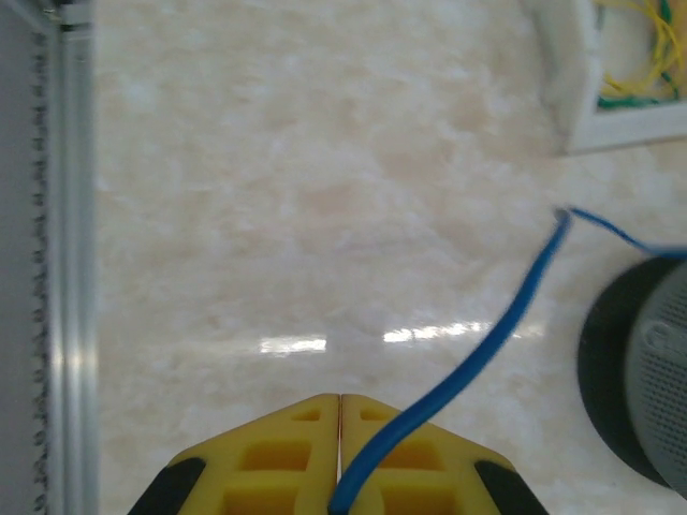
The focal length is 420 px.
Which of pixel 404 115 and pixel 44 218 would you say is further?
pixel 44 218

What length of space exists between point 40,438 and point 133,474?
0.122m

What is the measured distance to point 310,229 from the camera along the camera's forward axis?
37.9 centimetres

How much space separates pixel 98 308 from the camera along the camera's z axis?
38.1cm

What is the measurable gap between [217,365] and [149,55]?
0.987 ft

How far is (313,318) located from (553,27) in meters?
0.322

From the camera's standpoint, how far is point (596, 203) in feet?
1.210

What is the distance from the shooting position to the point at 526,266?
366mm

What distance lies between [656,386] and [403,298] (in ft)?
0.622

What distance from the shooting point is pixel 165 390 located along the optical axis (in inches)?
14.59

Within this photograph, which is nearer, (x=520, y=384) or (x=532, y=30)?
(x=520, y=384)

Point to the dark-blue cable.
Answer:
[473, 358]

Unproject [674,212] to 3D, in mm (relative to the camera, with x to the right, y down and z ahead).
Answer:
(296, -42, 365)

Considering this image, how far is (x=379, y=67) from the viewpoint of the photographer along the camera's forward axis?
0.390 m

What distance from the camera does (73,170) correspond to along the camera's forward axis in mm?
425

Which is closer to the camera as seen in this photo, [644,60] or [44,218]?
[644,60]

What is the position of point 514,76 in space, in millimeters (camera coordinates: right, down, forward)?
(163, -169, 383)

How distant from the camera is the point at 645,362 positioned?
11.39 inches
